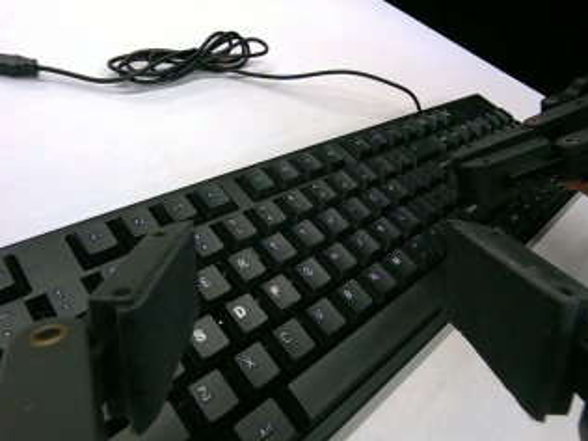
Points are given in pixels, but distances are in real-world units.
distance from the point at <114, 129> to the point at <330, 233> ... 14.9 centimeters
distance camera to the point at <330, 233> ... 20.6 centimeters
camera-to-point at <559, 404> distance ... 6.8 centimeters
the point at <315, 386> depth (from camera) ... 15.1 centimeters
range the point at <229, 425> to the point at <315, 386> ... 3.4 centimeters
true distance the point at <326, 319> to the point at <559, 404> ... 10.7 centimeters
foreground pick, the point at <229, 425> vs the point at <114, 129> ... the point at <229, 425>
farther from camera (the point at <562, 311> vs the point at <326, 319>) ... the point at <326, 319>
